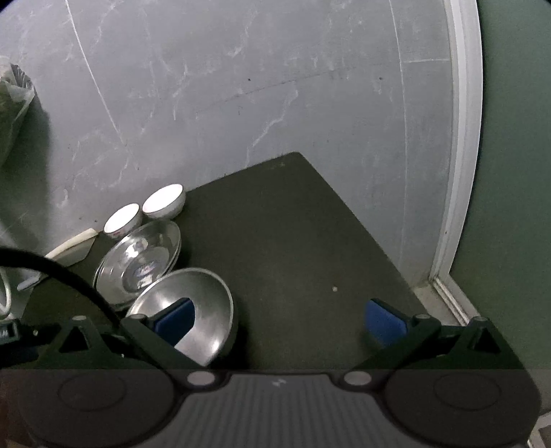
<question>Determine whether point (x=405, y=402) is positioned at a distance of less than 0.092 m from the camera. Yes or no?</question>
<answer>Yes</answer>
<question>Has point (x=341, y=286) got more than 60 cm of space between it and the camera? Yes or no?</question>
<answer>No</answer>
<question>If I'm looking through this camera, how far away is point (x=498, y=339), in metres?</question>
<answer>0.061 m</answer>
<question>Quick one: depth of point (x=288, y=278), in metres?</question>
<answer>0.296 m</answer>
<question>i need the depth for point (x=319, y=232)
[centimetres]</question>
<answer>34.3 cm</answer>
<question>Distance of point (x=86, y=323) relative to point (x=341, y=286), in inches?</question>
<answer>9.4 in</answer>
